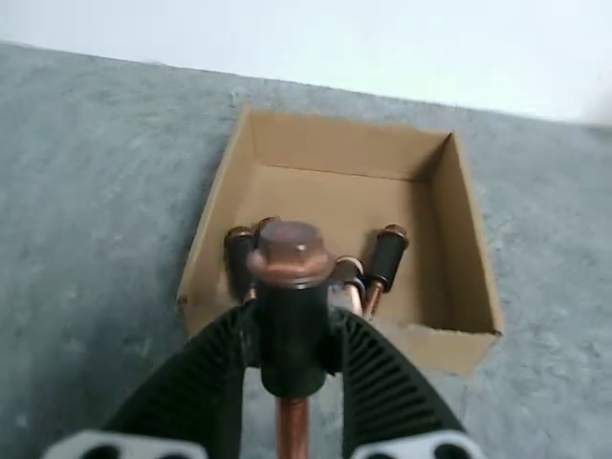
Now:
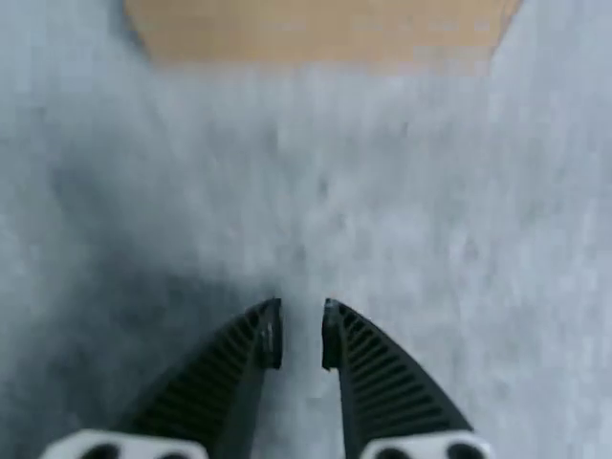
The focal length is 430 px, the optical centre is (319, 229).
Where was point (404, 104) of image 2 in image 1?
hidden
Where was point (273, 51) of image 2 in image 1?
hidden
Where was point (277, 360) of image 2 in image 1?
on the gripper
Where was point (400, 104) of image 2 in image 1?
hidden
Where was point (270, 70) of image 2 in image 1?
hidden
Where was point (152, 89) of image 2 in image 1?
hidden
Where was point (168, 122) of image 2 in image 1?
hidden
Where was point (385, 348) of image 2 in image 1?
on the gripper
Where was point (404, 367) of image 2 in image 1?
on the gripper
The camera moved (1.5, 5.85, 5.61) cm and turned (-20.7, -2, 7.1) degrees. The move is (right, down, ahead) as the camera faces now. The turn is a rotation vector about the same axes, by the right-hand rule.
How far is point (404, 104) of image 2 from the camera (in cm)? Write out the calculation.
Match in image 1: hidden, so can't triangulate
Depth by eye ≈ 19.3 cm
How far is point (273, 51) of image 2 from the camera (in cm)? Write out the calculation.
Match in image 1: hidden, so can't triangulate
Depth by eye ≈ 19.3 cm
